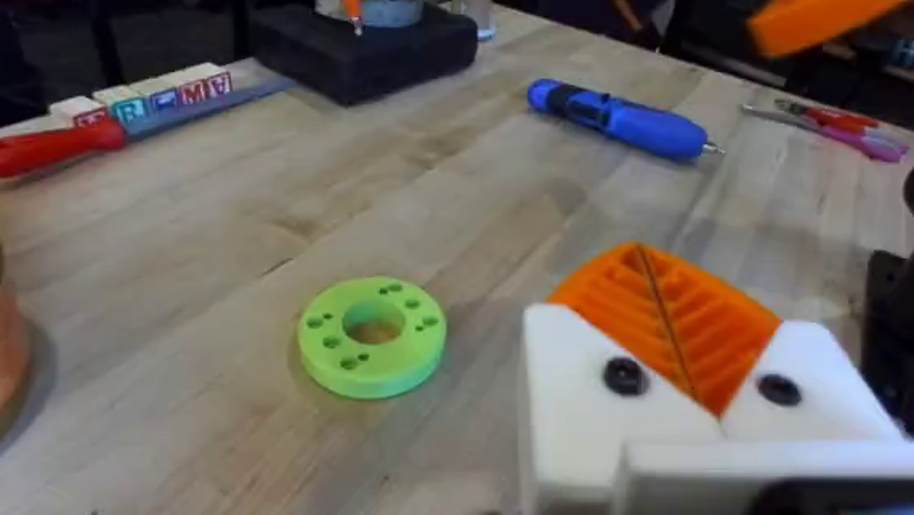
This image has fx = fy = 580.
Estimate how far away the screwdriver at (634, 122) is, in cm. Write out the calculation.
True size ≈ 20.8 cm
Edge pixels: (531, 84), (705, 149)
Size in pixels = √((705 − 531)² + (149 − 84)²) = 186 px
Depth = focal length × true size ÷ size in pixels = 580 × 20.8 ÷ 186 = 64.9 cm
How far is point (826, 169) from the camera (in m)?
0.674
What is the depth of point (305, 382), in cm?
33.8
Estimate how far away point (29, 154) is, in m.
0.447
